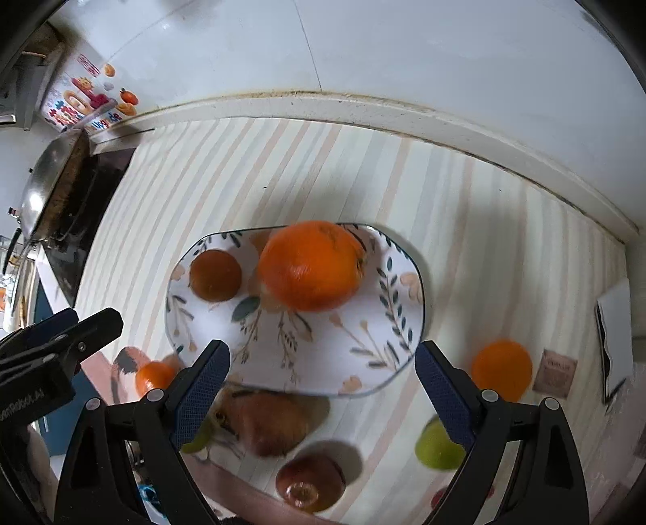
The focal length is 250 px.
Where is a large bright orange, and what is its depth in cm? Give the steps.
Pixel: (311, 265)
Edges: (260, 253), (361, 278)
Span in pixels = √((361 − 260)² + (278 − 253)²) = 104 px
Actual span ≈ 8.1 cm
Distance = focal length × actual span / span in pixels = 250 × 8.1 / 104 = 19.5 cm
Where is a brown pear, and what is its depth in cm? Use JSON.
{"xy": [271, 420], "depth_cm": 17.8}
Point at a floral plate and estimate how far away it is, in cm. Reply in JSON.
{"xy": [384, 307], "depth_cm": 22.8}
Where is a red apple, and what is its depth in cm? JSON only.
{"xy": [310, 477], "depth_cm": 16.7}
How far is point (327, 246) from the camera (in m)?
0.179
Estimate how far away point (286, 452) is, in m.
0.180
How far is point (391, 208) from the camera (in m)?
0.258
